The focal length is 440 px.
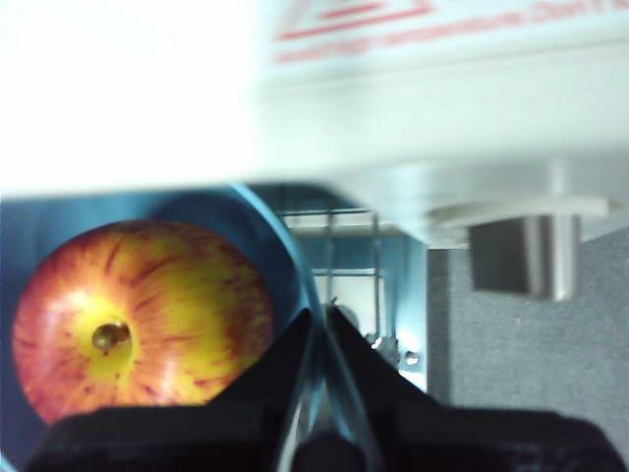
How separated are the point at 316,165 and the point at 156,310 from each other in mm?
71

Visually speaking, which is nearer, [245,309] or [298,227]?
[245,309]

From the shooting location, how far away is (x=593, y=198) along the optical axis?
7.6 cm

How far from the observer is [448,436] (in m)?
0.054

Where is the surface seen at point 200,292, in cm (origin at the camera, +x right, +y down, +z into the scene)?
(-3.2, 1.5, 11.5)

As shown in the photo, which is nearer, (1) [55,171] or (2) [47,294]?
(1) [55,171]

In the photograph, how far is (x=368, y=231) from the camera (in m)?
0.224

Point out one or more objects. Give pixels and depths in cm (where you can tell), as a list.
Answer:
- bowl [279,246]
- apple [142,316]: 11.2 cm

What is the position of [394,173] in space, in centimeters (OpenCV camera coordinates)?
(1.0, -0.9, 6.2)

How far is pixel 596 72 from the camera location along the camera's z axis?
50 millimetres

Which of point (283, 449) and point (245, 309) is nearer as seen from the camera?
point (283, 449)

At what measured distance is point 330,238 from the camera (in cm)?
23.1

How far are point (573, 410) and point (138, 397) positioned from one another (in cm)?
21.1

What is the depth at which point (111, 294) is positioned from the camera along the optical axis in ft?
0.375

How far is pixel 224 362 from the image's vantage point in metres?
0.113

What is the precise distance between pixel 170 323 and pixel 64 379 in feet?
0.104

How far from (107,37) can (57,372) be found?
85 mm

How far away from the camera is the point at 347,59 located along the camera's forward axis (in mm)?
60
